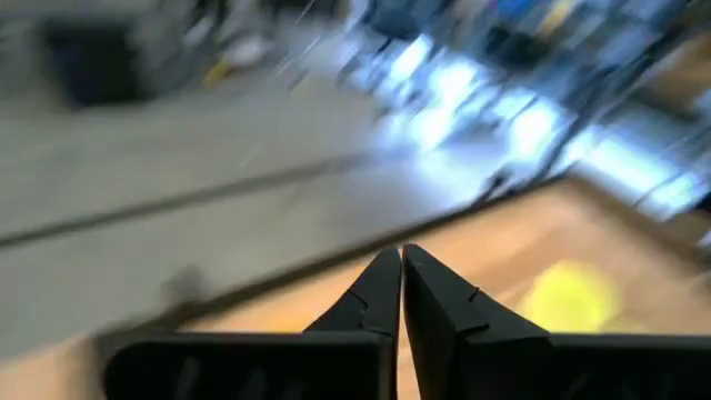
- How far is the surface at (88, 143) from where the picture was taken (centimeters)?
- approximately 207.5 cm
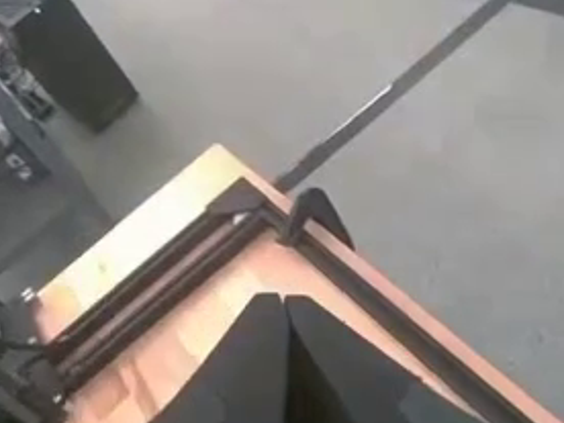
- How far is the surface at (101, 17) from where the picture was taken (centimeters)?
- approximately 356.0 cm
